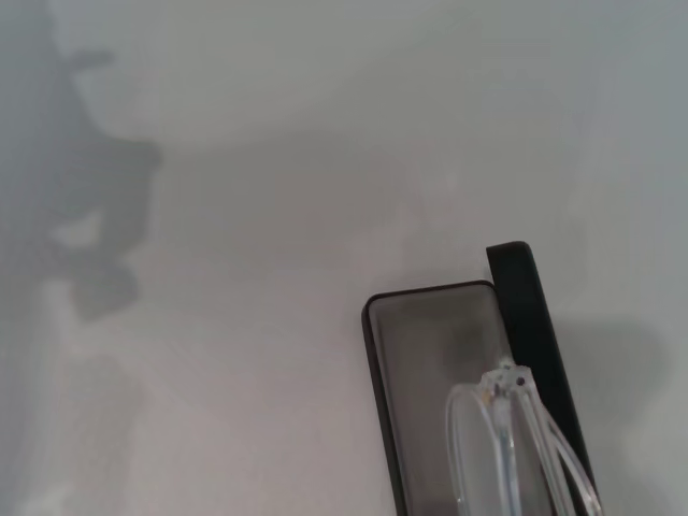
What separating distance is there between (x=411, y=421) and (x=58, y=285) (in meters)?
0.173

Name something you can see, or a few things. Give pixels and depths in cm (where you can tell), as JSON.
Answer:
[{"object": "grey tray", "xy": [435, 377], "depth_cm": 29.5}, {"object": "lens", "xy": [484, 452]}]

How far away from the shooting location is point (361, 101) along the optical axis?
35.2 cm

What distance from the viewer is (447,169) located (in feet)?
1.139

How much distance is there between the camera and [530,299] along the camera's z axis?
248mm

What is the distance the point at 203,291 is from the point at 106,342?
0.048 metres

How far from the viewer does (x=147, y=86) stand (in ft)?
1.114

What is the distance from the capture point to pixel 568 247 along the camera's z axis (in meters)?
0.342

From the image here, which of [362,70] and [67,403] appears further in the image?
[362,70]

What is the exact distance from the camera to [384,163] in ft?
1.127

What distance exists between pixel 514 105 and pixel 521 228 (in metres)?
0.073

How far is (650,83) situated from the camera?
1.253ft

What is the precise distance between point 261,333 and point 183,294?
1.65 inches

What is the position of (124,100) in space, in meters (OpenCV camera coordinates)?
(-0.116, -0.082, 0.336)

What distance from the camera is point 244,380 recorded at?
11.97 inches

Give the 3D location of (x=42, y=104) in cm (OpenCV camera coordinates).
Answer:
(-15.4, -7.8, 32.9)
